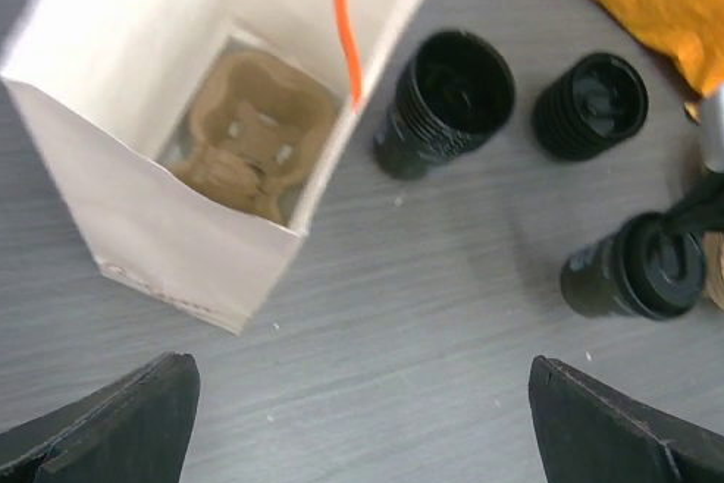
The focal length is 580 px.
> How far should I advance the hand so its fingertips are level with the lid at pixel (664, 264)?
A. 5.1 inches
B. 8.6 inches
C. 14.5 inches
B.
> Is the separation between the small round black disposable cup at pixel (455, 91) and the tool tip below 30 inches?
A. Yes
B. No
A.
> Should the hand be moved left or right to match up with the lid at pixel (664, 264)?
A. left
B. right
B.
